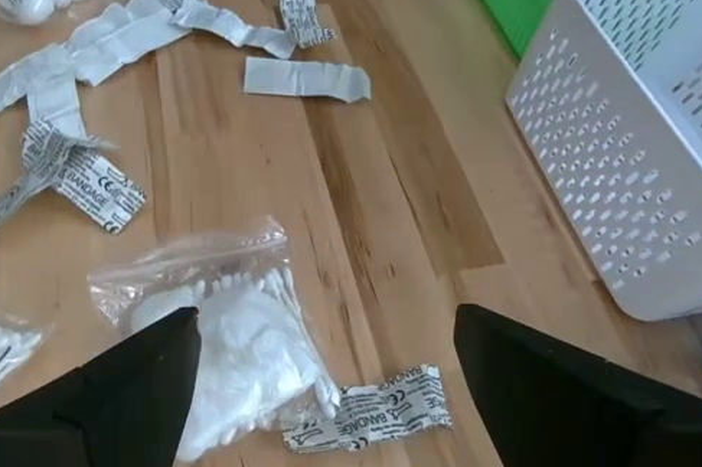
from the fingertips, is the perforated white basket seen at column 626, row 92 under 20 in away yes
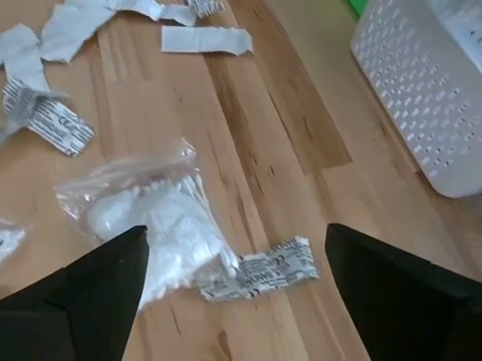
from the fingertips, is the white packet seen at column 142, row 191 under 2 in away no
